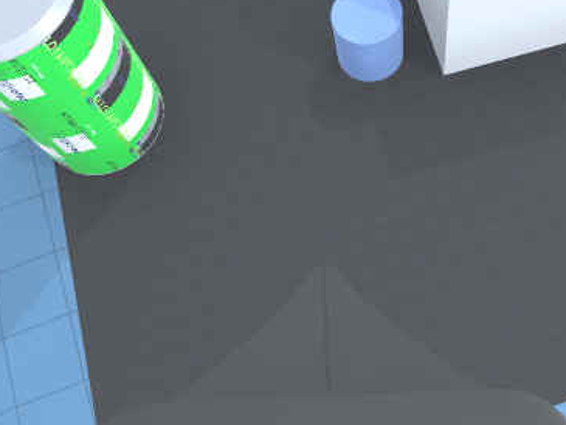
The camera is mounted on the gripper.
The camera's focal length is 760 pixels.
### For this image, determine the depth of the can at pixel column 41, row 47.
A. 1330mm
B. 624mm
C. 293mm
C

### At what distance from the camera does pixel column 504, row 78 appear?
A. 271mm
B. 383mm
B

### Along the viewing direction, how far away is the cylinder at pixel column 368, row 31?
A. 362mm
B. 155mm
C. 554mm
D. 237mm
A

